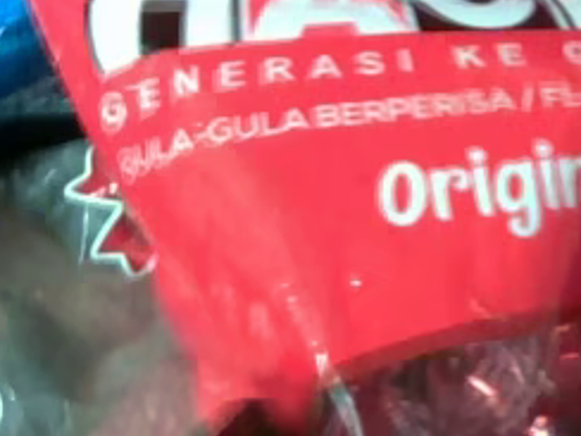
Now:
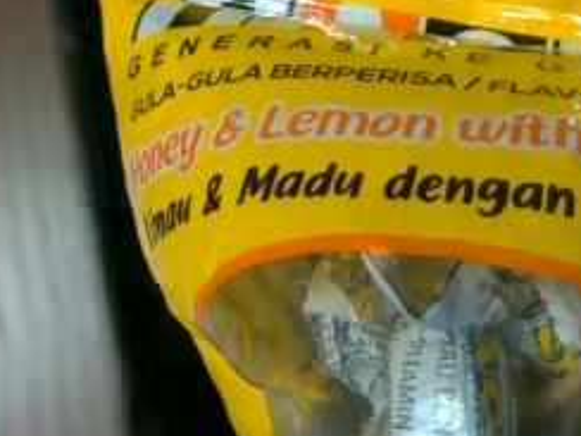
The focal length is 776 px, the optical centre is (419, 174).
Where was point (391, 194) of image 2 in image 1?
moved
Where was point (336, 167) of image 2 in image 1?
moved
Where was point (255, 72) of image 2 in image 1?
moved
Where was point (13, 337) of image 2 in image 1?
out of view
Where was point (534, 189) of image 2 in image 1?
moved
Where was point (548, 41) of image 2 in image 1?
moved
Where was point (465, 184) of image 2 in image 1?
moved
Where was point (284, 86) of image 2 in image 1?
moved
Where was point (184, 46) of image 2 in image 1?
moved
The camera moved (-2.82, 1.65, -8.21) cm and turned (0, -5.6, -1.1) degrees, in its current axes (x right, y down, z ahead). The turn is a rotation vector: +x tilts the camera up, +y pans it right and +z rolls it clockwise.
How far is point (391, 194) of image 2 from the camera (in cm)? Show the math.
Same point in image 1: it moved, so can't triangulate
Depth by eye ≈ 7.5 cm
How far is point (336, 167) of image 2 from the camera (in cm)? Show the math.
Same point in image 1: it moved, so can't triangulate
Depth by eye ≈ 7.8 cm
